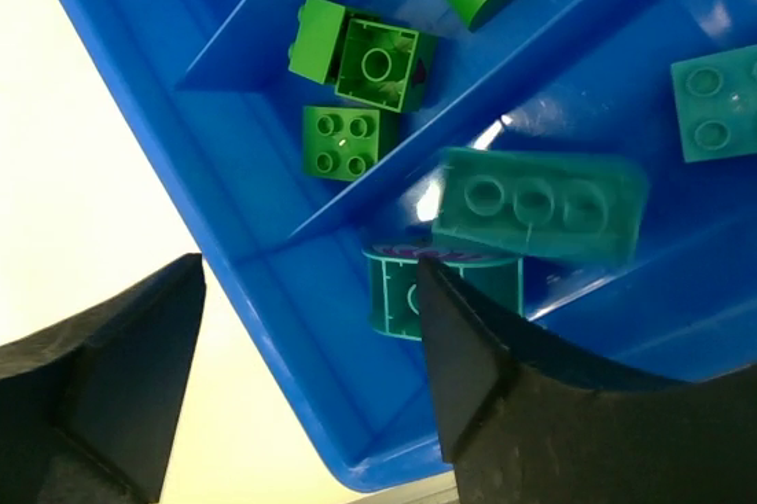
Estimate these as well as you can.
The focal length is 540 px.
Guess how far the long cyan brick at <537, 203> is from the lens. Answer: 17.7 centimeters, roughly.
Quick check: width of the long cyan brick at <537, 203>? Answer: 3.4 centimeters
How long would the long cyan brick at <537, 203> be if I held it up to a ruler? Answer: I'd say 6.2 centimeters.
